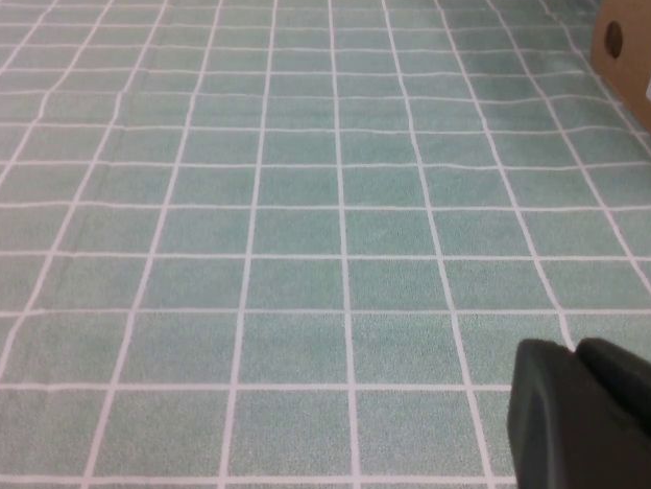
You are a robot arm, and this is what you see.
**ok so the spot at pixel column 504, row 247 and the box at column 626, row 51, which one is further away from the camera in this shot**
The box at column 626, row 51.

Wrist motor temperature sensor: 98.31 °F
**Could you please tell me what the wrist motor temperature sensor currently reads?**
98.31 °F

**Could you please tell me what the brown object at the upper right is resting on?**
The green checked cloth

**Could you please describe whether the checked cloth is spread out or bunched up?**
The cloth is spread out flat, with some slight ripples.

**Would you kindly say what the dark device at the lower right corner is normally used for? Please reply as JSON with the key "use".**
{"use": "gripping and picking up objects"}

